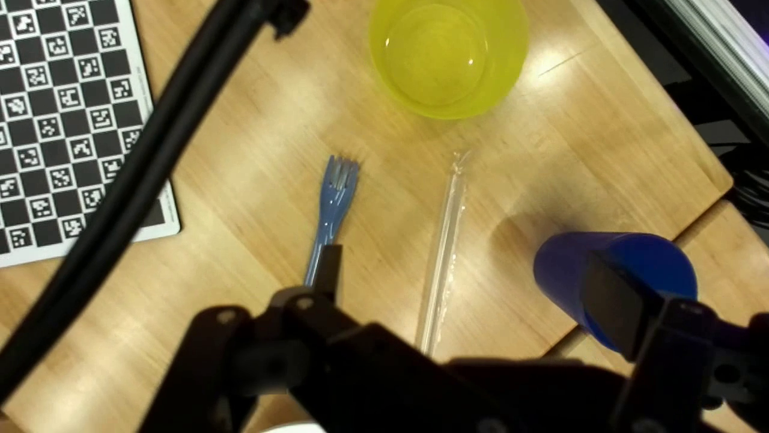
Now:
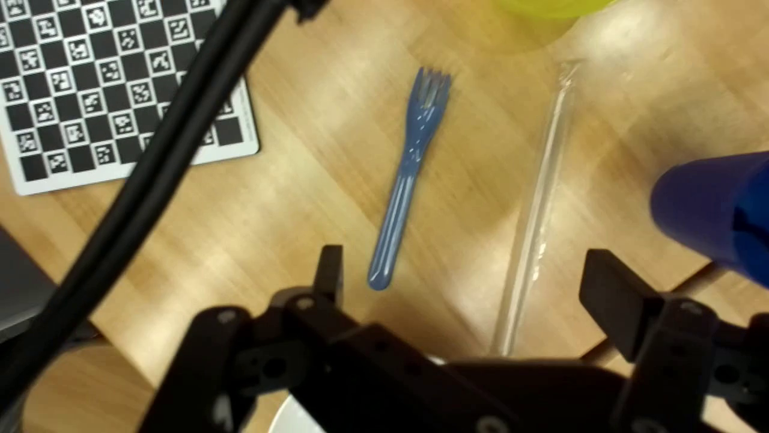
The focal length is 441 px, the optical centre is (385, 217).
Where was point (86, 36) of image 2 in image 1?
[5, 124]
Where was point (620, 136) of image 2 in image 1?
[506, 212]
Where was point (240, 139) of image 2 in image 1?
[162, 221]
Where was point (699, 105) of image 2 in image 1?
[568, 185]
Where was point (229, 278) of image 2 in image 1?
[148, 354]
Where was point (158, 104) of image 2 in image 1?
[79, 189]
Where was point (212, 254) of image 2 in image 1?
[131, 331]
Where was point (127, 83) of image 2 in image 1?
[46, 168]
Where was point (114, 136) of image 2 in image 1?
[31, 219]
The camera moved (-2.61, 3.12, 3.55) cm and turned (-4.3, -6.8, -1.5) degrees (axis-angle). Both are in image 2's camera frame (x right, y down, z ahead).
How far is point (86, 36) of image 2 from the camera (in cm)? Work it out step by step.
Match in image 1: (5, 124)
Lens distortion: small
Corrected for the turn = (5, 124) rotated by (4.3, 6.8, 1.5) degrees = (85, 90)
Parallax in y = 90 - 36 = 54 px
Pixels from centre = 90 - 217 = -127 px
Depth = (focal length × move down - pixels from centre × move ahead) / parallax = (441 × 3.12 - (-127) × 3.55) / 54 = (1375.92 - (-450.85)) / 54 = 1826.77 / 54 = 33.8 cm
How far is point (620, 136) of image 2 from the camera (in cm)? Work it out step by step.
Match in image 1: (506, 212)
Lens distortion: small
Corrected for the turn = (506, 212) rotated by (4.3, 6.8, 1.5) degrees = (566, 182)
Parallax in x = 566 - 620 = -54 px
Pixels from centre = 566 - 385 = 181 px
Depth = (focal length × move right - pixels from centre × move ahead) / parallax = (441 × (-2.61) - 181 × 3.55) / (-54) = (-1151.01 - 642.55) / (-54) = -1793.56 / (-54) = 33.2 cm
